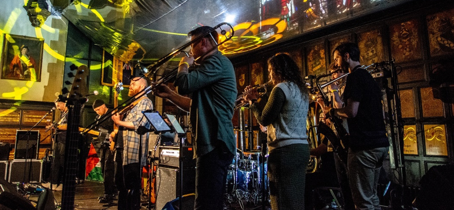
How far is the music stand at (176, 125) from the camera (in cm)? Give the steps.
Edge pixels: (167, 113), (183, 136)
Actual size ≈ 31.6 cm
Size in the image = √((183 − 167)² + (136 − 113)²) = 28 px
Focal length ≈ 270 px
Distance = focal length × actual size ÷ size in the image = 270 × 31.6 ÷ 28 = 304.7 cm
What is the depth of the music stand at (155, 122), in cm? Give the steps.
Edge pixels: (148, 111), (164, 132)
Actual size ≈ 29.3 cm
Size in the image = √((164 − 148)² + (132 − 111)²) = 26 px
Distance = focal length × actual size ÷ size in the image = 270 × 29.3 ÷ 26 = 304.3 cm
